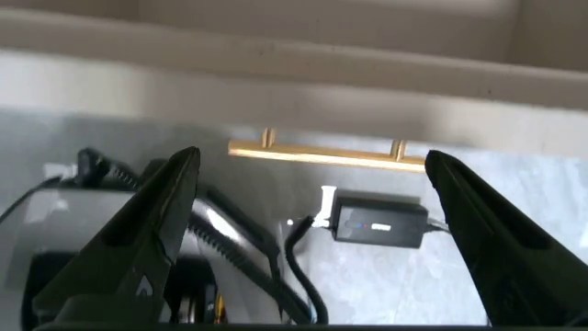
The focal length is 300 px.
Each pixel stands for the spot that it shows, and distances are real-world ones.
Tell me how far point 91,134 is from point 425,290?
0.886 metres

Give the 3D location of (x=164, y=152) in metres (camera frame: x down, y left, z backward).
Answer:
(-0.027, 0.278, -0.658)

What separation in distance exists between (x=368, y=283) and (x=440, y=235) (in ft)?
0.706

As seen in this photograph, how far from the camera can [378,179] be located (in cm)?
69.5

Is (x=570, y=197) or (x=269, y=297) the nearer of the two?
(x=269, y=297)

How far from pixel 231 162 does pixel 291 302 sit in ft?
1.046

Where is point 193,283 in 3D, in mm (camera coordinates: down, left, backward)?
(185, 153, -468)

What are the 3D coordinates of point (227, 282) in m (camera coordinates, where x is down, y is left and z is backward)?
(0.186, 0.102, -0.474)

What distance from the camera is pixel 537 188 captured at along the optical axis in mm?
728

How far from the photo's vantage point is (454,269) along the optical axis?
0.768 m

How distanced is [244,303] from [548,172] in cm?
75.6

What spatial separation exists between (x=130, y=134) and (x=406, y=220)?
0.639 m

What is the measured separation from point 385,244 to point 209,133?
1.530ft

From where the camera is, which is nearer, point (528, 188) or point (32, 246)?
point (32, 246)

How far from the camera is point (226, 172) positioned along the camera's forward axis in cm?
67.7

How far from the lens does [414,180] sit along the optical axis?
0.697 meters

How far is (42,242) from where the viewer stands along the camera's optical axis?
451mm

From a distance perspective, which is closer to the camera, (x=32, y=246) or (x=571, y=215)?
(x=32, y=246)

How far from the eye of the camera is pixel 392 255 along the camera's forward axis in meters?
0.748

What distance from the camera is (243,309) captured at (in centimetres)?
49.4

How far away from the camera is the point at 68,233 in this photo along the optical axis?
0.451 metres
